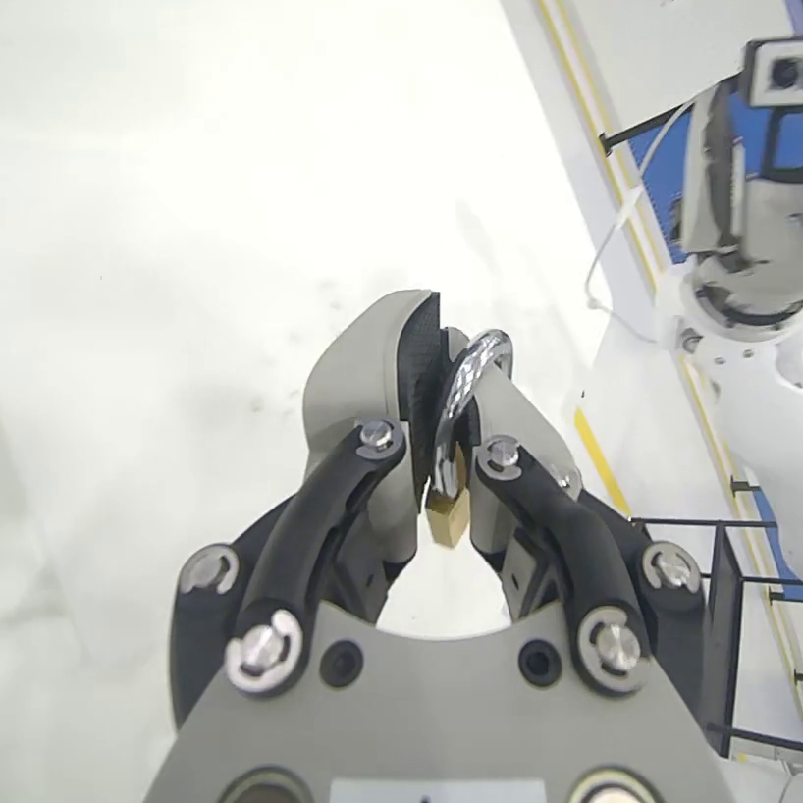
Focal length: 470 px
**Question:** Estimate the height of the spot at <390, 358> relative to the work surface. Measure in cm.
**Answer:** About 15 centimeters.

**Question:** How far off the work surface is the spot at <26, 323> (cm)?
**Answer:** About 0 centimeters.

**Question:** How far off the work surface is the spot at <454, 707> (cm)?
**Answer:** About 18 centimeters.

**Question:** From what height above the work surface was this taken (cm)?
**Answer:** About 22 centimeters.

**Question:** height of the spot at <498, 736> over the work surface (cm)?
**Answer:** About 19 centimeters.

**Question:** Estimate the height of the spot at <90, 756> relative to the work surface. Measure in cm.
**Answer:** About 0 centimeters.

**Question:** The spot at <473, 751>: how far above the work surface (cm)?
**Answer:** About 19 centimeters.

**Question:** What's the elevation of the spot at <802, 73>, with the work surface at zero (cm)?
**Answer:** About 24 centimeters.

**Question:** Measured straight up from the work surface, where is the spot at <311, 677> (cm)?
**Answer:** About 17 centimeters.

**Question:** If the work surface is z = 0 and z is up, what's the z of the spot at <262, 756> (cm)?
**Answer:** About 17 centimeters.

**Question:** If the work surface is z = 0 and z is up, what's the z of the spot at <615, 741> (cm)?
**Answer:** About 20 centimeters.

